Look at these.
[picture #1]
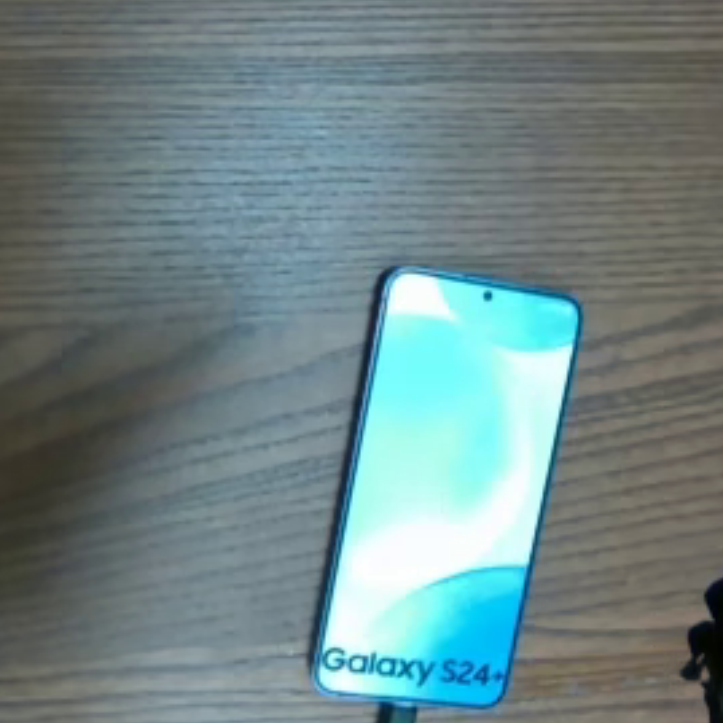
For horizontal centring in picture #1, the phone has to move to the left.
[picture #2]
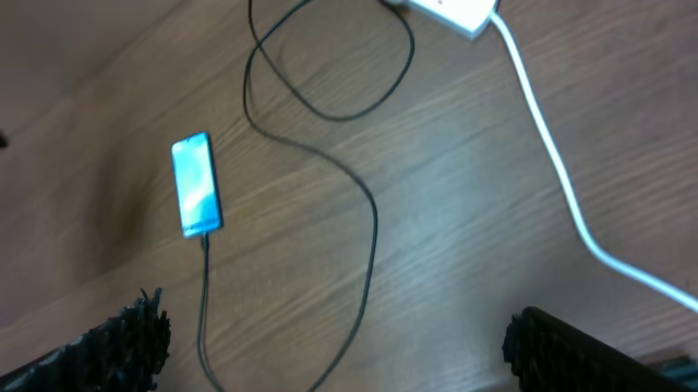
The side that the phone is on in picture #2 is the left.
